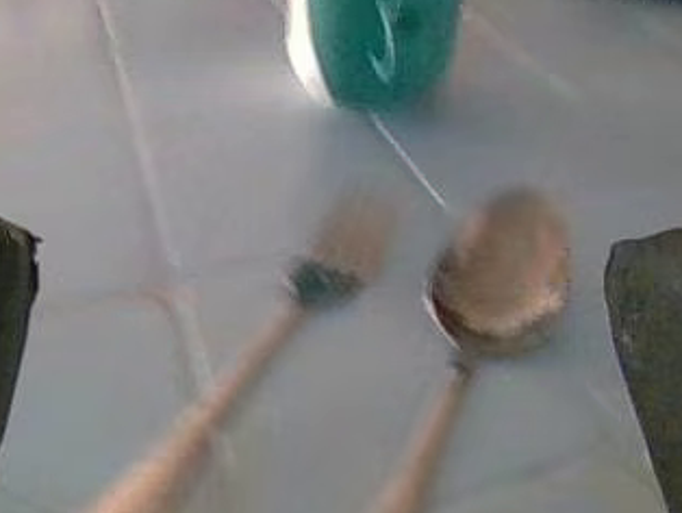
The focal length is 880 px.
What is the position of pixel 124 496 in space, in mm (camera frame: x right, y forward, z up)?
(-52, 208, -57)

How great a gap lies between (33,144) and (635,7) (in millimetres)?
394

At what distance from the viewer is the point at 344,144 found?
37.3cm

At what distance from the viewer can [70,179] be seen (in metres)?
0.330

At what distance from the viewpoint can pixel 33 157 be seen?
1.126ft

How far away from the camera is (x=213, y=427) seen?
0.230 m

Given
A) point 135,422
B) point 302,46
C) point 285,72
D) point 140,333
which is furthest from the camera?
point 285,72

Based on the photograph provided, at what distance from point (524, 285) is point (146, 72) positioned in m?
0.238

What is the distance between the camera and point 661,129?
411 millimetres

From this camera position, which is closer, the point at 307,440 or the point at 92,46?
the point at 307,440

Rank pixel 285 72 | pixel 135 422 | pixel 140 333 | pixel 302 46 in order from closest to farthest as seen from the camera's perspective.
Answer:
pixel 135 422, pixel 140 333, pixel 302 46, pixel 285 72

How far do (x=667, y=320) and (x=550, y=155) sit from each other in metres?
0.298

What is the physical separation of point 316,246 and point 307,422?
0.274 ft

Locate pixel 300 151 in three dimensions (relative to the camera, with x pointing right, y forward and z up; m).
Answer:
(-0.018, 0.364, 0.044)

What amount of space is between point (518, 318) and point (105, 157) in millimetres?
179

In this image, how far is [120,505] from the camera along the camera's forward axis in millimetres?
206

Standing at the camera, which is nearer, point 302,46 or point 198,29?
point 302,46

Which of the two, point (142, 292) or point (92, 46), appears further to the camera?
point (92, 46)

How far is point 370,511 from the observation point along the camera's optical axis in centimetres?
21.3

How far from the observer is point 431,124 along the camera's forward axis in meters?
0.396

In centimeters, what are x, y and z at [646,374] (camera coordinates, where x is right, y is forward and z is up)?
(3.2, 9.8, -1.2)

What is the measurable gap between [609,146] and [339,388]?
0.202m

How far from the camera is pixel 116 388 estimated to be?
9.37 inches
